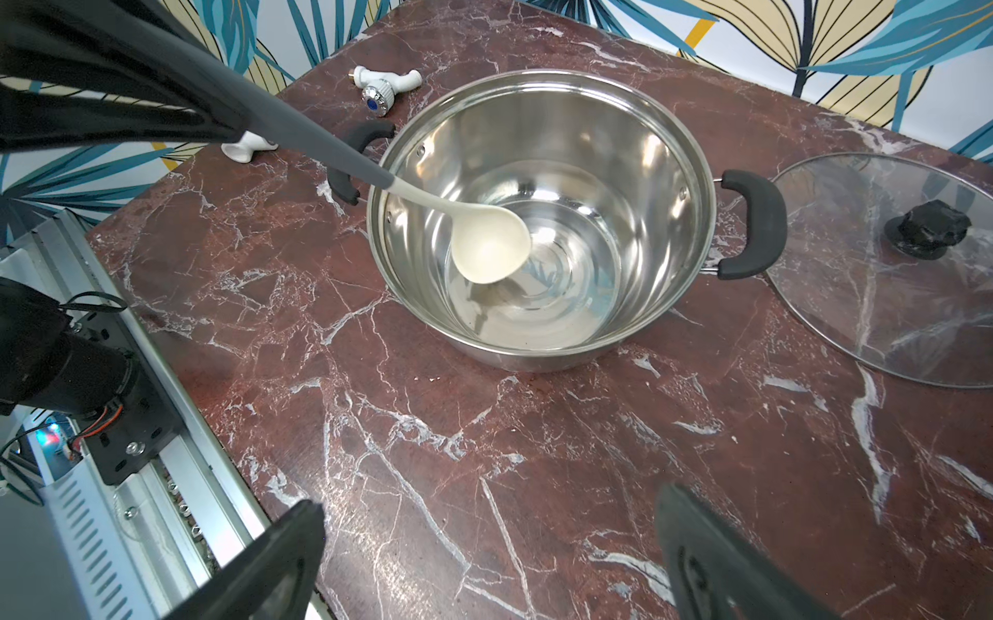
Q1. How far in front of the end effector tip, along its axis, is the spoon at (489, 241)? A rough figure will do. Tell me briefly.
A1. About 0.26 m, forward only.

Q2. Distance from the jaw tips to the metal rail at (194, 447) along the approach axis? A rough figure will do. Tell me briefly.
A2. 0.17 m forward.

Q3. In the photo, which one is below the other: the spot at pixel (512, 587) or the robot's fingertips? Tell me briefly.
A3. In the photo, the spot at pixel (512, 587) is below the robot's fingertips.

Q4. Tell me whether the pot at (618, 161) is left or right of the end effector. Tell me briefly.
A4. Looks like right.

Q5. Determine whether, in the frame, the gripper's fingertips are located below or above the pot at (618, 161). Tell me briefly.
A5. In the frame, the gripper's fingertips are below the pot at (618, 161).

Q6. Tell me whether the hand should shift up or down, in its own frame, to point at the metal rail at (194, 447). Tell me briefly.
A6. It's down in the gripper's frame.

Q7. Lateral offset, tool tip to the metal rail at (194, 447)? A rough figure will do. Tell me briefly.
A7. Maybe 0.28 m left.

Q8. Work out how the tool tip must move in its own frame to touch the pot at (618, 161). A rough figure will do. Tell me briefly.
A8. You'd move 0.12 m right, 0.05 m up and 0.28 m forward.

